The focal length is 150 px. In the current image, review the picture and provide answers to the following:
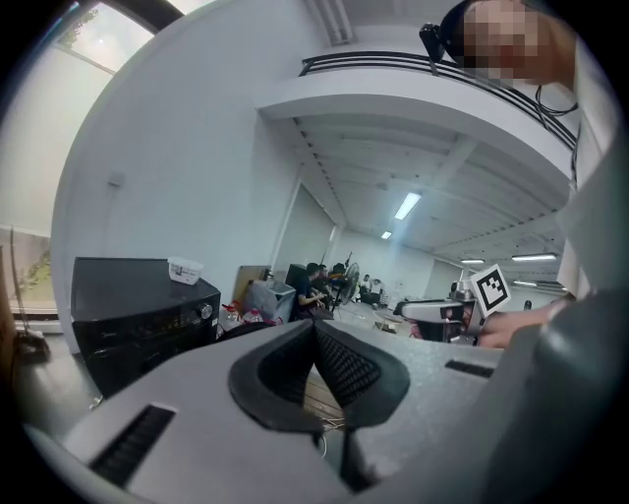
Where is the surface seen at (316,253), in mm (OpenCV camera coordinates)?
(117, 188, 4824)

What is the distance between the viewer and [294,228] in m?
3.03

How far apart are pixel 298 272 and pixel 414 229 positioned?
3863 mm

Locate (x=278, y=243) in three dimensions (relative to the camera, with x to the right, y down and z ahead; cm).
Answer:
(-55.8, -6.6, 234.4)

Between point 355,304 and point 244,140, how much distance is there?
5397mm

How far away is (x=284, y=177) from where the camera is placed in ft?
6.66

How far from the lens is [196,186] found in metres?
0.98

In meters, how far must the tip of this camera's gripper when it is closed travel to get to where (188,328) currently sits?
0.68

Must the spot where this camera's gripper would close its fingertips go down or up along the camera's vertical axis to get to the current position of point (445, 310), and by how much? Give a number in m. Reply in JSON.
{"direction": "down", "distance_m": 0.049}

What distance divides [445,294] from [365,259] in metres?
3.79

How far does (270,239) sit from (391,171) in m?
2.15

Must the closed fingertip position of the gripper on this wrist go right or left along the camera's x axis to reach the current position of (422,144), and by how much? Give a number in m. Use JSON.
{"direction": "right", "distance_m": 1.223}

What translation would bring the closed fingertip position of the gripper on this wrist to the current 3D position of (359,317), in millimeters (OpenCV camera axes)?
(1309, 1952, 3818)

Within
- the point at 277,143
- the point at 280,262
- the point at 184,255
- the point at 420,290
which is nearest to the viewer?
the point at 184,255

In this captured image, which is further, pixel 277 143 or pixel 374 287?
pixel 374 287

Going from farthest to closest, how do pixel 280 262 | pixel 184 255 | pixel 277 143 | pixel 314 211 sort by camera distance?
pixel 314 211, pixel 280 262, pixel 277 143, pixel 184 255

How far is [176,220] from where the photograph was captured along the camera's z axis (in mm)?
914

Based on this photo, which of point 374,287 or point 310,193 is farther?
point 374,287

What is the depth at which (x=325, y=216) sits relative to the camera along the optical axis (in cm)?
464.0

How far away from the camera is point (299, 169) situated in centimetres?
230.8

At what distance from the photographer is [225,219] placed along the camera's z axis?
1.36 m

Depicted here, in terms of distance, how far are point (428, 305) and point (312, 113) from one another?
167.2 cm

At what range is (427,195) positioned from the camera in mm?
2185

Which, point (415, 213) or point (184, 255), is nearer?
point (184, 255)

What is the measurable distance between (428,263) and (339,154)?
18.476 ft

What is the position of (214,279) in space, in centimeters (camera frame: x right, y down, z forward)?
(-106.9, 34.1, 142.0)

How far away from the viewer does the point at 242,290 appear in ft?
6.04
